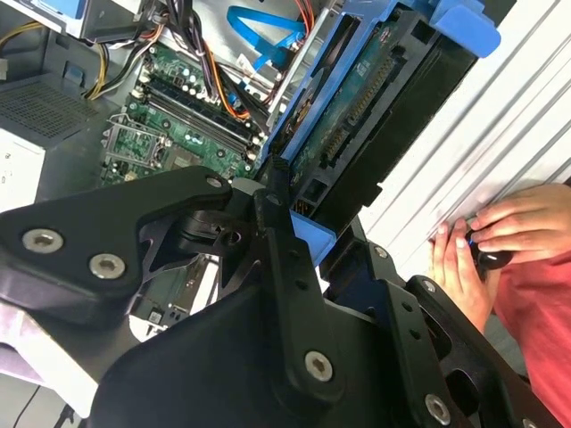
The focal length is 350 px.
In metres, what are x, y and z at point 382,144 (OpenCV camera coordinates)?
(0.032, -0.022, 0.115)

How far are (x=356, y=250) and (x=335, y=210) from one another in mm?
18

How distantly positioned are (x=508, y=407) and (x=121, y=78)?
17.97 inches

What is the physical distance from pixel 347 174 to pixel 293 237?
35 millimetres

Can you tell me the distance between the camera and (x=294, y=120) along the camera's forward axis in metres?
0.18

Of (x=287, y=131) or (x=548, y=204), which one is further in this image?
(x=548, y=204)

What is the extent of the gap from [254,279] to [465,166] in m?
0.45

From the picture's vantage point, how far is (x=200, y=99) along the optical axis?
41.6cm

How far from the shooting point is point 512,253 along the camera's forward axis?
457 mm

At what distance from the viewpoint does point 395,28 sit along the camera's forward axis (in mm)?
108

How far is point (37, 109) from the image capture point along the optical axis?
350mm

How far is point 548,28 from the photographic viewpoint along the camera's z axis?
38.2cm

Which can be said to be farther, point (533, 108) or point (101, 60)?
point (533, 108)

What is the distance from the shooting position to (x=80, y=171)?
414 mm

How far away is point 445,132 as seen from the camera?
1.456 feet

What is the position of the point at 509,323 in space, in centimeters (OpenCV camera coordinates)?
(46.2, 22.9, 71.6)

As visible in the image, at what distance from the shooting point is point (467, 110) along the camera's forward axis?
1.407ft

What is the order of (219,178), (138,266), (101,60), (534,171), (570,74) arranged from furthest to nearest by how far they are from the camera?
(534,171) > (570,74) > (101,60) > (219,178) > (138,266)

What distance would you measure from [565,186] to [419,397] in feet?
1.68

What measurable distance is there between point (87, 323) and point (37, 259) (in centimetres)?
1.5

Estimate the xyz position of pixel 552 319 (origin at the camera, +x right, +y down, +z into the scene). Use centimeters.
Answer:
(46.4, 18.7, 60.4)

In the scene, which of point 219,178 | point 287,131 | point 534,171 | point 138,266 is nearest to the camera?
point 138,266

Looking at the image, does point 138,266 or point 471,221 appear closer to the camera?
point 138,266
